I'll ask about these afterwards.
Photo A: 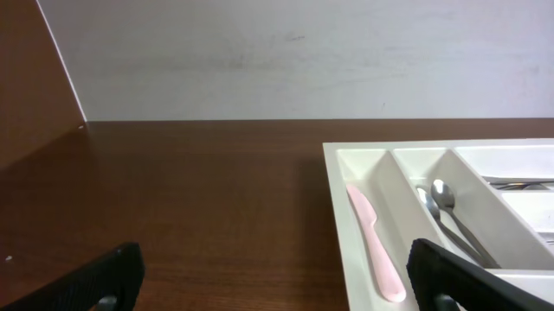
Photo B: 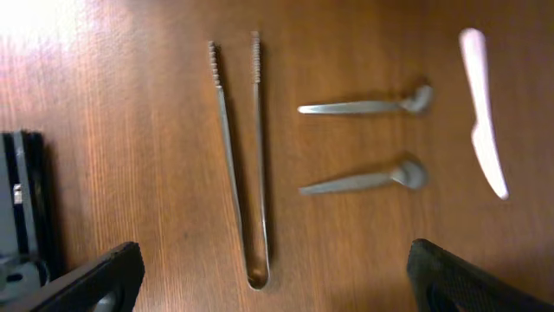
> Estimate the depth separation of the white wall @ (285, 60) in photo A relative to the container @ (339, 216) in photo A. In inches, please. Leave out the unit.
11.0
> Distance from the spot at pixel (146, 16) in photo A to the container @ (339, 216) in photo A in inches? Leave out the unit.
21.4
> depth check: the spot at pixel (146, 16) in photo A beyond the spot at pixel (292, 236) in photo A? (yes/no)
yes
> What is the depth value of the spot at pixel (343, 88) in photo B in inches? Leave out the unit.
10.7
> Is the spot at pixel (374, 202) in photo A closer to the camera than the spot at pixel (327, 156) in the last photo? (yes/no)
no
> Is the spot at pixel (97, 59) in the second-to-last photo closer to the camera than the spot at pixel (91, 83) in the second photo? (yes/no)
no
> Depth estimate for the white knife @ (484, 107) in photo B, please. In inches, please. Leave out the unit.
11.5
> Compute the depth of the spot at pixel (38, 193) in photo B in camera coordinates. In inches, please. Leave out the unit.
8.9
